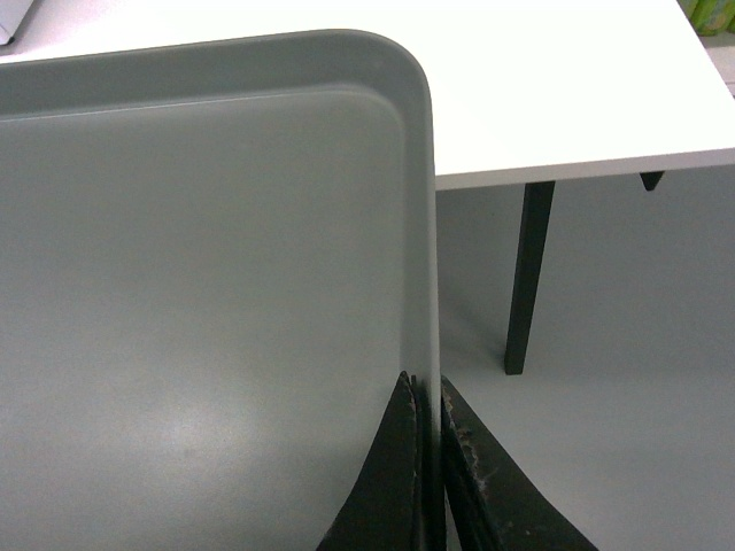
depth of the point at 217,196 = 13.9 cm
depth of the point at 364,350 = 11.1 cm
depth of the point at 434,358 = 9.1 cm
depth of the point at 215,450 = 10.3 cm
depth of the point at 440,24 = 47.3 cm
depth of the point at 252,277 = 12.3 cm
